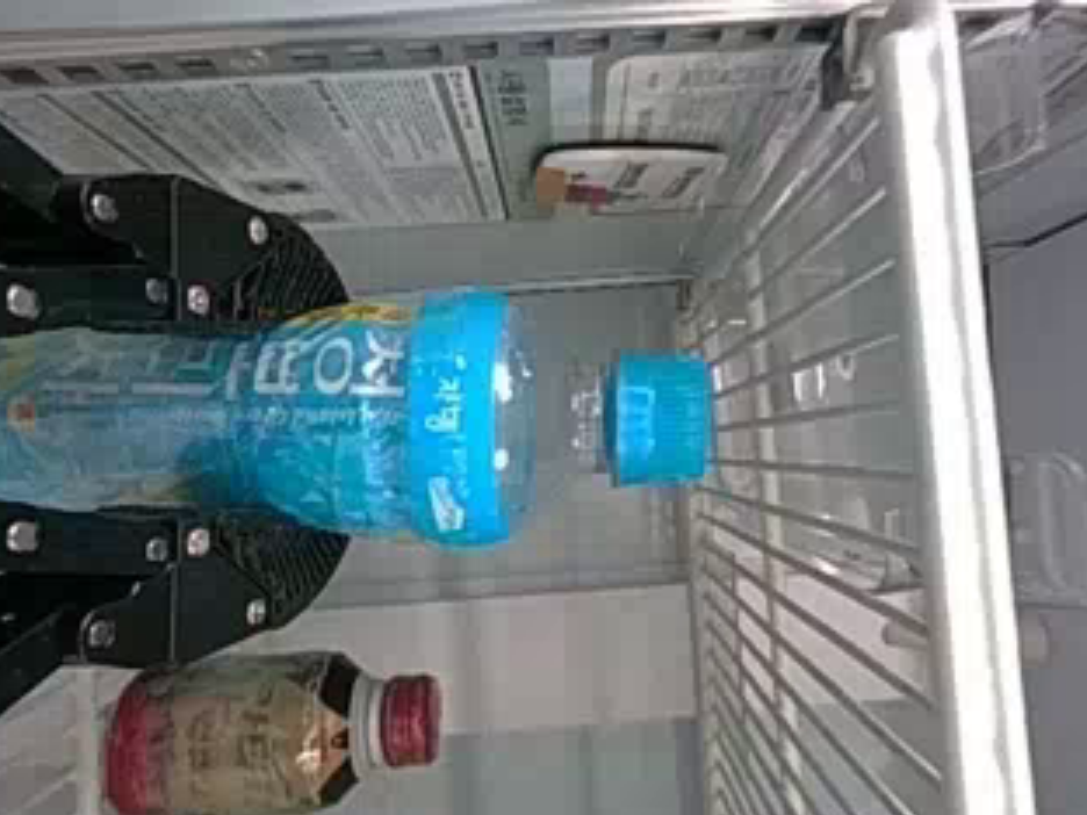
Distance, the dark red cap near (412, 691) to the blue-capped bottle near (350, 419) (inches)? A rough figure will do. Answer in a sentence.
The 3D distance between the dark red cap near (412, 691) and the blue-capped bottle near (350, 419) comes to 9 in.
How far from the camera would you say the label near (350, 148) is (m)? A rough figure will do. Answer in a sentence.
Along the camera's viewing axis, the label near (350, 148) is 0.25 m out.
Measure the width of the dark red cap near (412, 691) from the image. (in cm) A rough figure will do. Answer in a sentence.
The dark red cap near (412, 691) measures 2 cm across.
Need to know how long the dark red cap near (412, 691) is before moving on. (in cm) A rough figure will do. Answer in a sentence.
At its longest, the dark red cap near (412, 691) measures roughly 4 cm.
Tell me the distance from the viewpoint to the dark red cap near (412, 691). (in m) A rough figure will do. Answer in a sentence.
From the viewpoint of this photo, the dark red cap near (412, 691) is 0.33 m away.
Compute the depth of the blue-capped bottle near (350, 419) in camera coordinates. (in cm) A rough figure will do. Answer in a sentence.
The blue-capped bottle near (350, 419) is at a depth of 14 cm.
